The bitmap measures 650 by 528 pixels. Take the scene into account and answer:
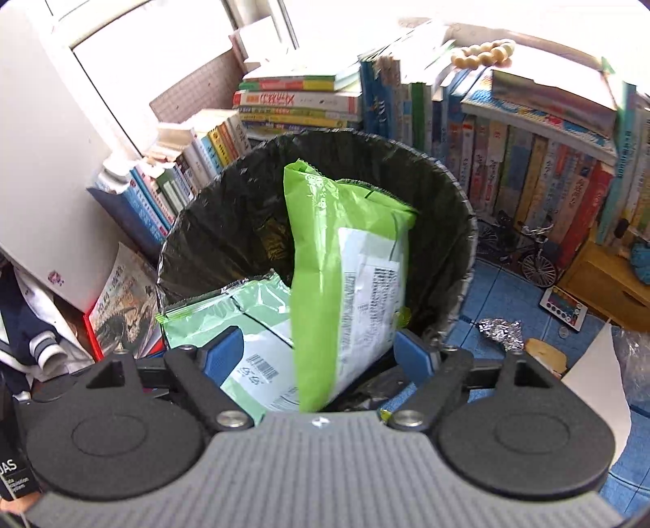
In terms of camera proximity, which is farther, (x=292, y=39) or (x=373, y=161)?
(x=292, y=39)

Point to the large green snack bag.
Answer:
(345,264)

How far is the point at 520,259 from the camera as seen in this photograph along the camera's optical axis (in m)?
0.40

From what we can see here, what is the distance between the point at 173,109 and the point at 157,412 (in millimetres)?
692

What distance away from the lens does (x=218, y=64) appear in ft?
1.91

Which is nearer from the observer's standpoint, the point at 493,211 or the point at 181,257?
the point at 181,257

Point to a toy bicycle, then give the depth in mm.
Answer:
(528,252), 379 mm

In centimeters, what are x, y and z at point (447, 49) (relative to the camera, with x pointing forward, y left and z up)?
(36.4, -20.0, 33.3)

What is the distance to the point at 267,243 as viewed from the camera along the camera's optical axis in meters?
0.39

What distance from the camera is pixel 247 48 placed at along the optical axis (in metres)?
0.56

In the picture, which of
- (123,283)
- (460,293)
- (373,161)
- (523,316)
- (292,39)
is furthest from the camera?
(292,39)

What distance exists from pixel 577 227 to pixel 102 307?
2.860ft

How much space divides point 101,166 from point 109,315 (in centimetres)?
30.7

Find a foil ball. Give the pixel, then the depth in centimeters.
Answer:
(500, 327), 36.8 centimeters

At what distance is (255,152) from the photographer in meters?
0.32

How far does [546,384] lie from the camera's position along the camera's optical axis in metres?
0.06

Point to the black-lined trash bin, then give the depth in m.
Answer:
(244,215), 0.351 m

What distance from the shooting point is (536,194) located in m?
0.34

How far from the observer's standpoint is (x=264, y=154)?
329 millimetres

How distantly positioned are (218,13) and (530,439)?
84.5 centimetres

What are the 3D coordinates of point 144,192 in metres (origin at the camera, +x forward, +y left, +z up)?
(0.399, 0.270, 0.103)
